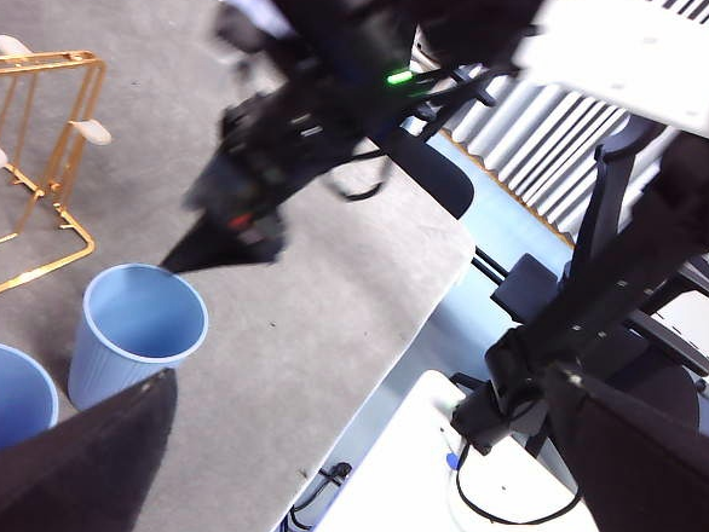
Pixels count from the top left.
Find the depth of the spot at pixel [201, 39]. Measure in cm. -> Approx. 91.8 centimeters
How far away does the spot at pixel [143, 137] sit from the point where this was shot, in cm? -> Approx. 67.6 centimeters
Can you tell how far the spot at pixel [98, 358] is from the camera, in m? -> Approx. 0.365 meters
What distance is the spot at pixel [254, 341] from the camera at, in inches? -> Approx. 21.9 inches
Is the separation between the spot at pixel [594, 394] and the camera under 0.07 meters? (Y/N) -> N
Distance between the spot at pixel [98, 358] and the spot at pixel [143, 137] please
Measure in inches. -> Approx. 15.3 inches
